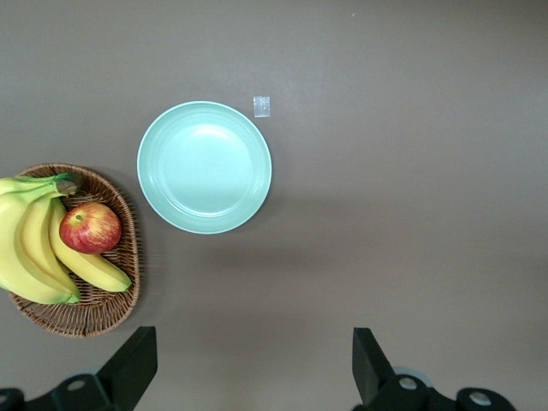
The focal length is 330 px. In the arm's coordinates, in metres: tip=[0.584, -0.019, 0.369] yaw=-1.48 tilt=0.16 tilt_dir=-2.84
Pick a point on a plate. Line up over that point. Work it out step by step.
Plate: pixel (204, 164)
Going straight down, the gripper lands at: (261, 194)
Gap right in the picture ≈ -0.087 m
Gap up in the picture ≈ 0.046 m
Picture right, in the arm's axes = (cos(yaw), sin(yaw)) = (cos(-1.48), sin(-1.48)) = (0.091, -0.996)
Picture up, in the arm's axes = (-sin(yaw), cos(yaw)) = (0.996, 0.091)
Move = gap right × picture right + gap up × picture up = -0.087 × (0.091, -0.996) + 0.046 × (0.996, 0.091) = (0.038, 0.091) m
Goal = tip + move = (0.584, -0.019) + (0.038, 0.091) = (0.622, 0.072) m
Distance to move = √(0.038² + 0.091²) = 0.099 m
Lined up before the move (within 0.02 m)? 0.099 ≥ 0.02, so no
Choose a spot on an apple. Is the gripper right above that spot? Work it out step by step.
Apple: pixel (90, 229)
Going straight down, the gripper lands at: (261, 194)
Gap right in the picture ≈ -0.238 m
Gap up in the picture ≈ -0.031 m
Picture right, in the arm's axes = (cos(yaw), sin(yaw)) = (cos(-1.48), sin(-1.48)) = (0.091, -0.996)
Picture up, in the arm's axes = (-sin(yaw), cos(yaw)) = (0.996, 0.091)
Move = gap right × picture right + gap up × picture up = -0.238 × (0.091, -0.996) + (-0.031) × (0.996, 0.091) = (-0.053, 0.234) m
Goal = tip + move = (0.584, -0.019) + (-0.053, 0.234) = (0.531, 0.215) m
Distance to move = √((-0.053)² + 0.234²) = 0.240 m
Lined up (within 0.02 m)? 0.240 ≥ 0.02, so no
